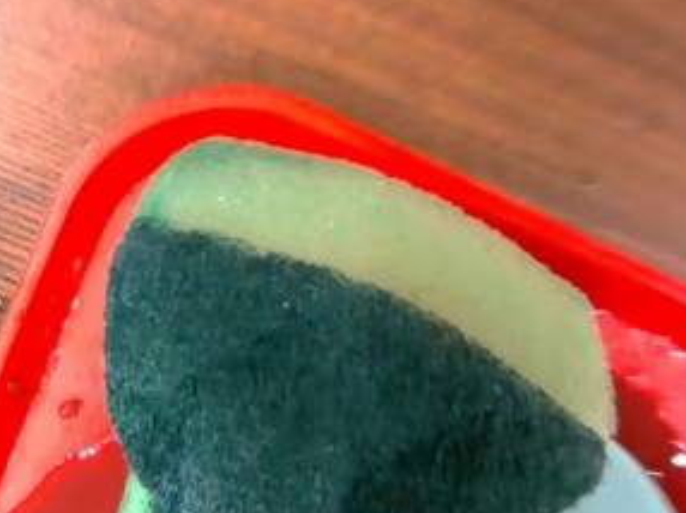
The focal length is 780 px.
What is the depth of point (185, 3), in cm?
20.0
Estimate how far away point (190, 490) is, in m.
0.091
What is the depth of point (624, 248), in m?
0.228
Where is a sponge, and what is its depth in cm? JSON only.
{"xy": [360, 394], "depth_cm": 9.3}
